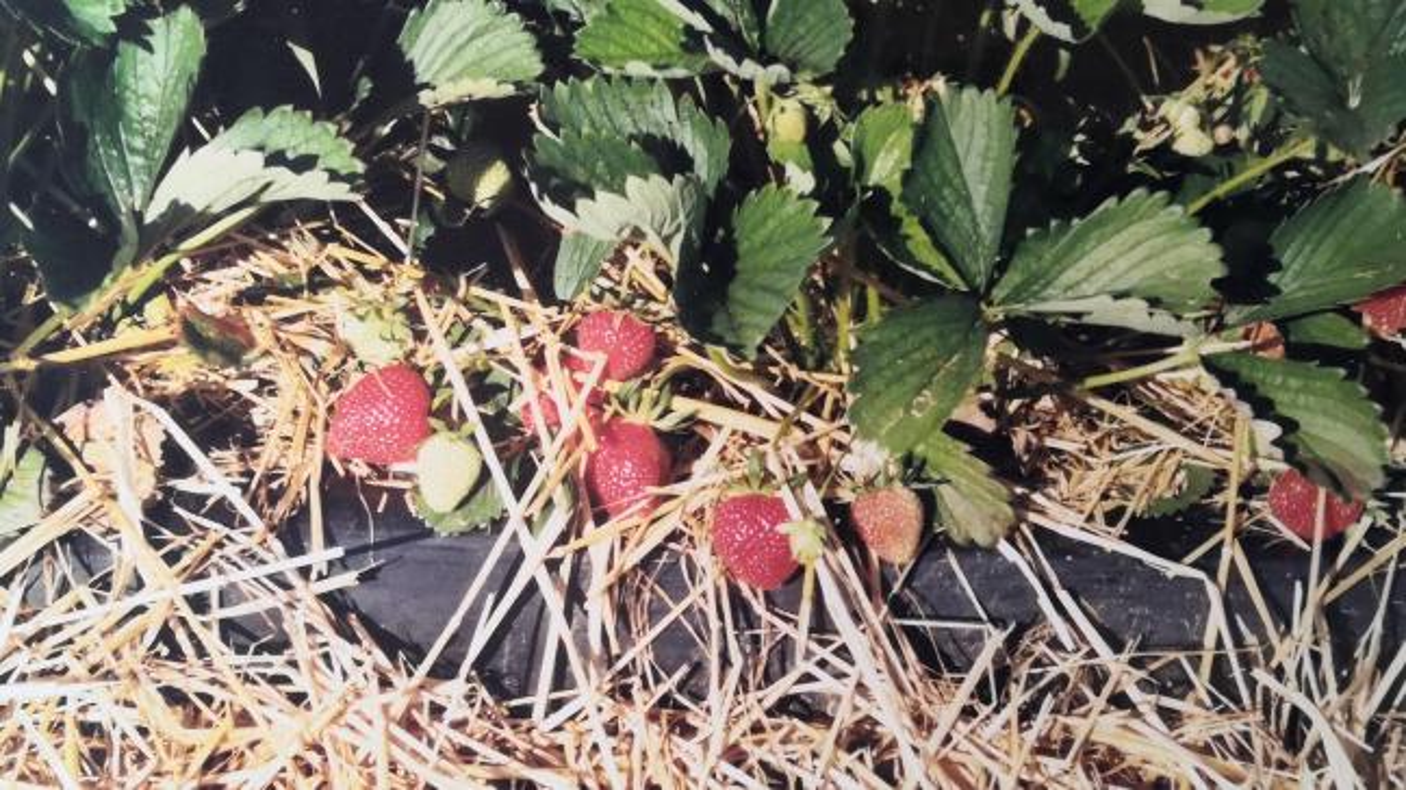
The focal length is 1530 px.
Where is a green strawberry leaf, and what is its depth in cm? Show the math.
Pixel: (1116, 259)
Endpoints: (1001, 278), (1218, 248)
Span in pixels = √((1218 - 1001)² + (278 - 248)²) = 219 px
Physical span ≈ 6.6 cm
Distance = focal length × physical span / span in pixels = 1530 × 6.6 / 219 = 46.1 cm
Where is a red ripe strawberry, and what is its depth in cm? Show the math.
Pixel: (380, 417)
Endpoints: (333, 456), (424, 380)
Span in pixels = √((424 - 333)² + (456 - 380)²) = 119 px
Physical span ≈ 3.9 cm
Distance = focal length × physical span / span in pixels = 1530 × 3.9 / 119 = 50.1 cm
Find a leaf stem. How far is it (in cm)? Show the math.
Pixel: (1253, 172)
Endpoints: (1187, 209), (1311, 139)
Span in pixels = √((1311 - 1187)² + (209 - 139)²) = 142 px
Physical span ≈ 4.5 cm
Distance = focal length × physical span / span in pixels = 1530 × 4.5 / 142 = 48.5 cm
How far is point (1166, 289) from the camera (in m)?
0.458
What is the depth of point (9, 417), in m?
0.522
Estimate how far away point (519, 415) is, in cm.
53.2
